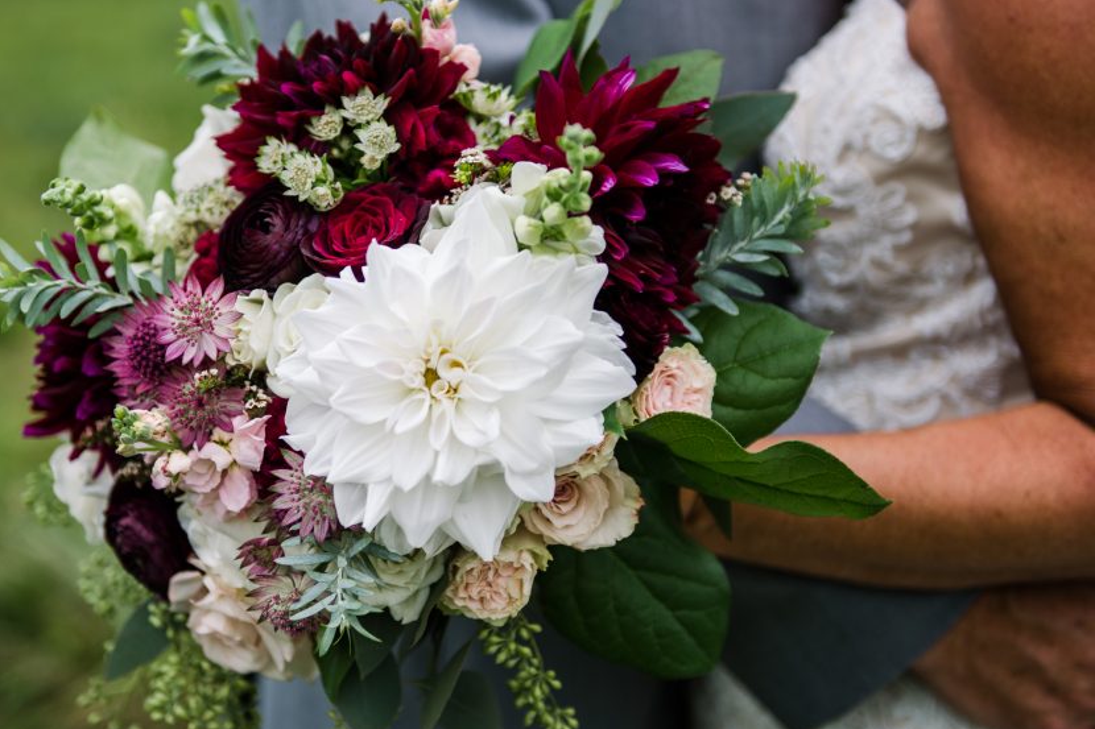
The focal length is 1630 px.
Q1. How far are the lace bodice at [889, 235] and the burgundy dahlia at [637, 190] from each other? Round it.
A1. 22 centimeters.

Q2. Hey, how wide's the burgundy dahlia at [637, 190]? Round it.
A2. 10 centimeters.

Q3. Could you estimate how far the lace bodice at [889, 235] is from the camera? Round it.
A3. 79 centimeters.

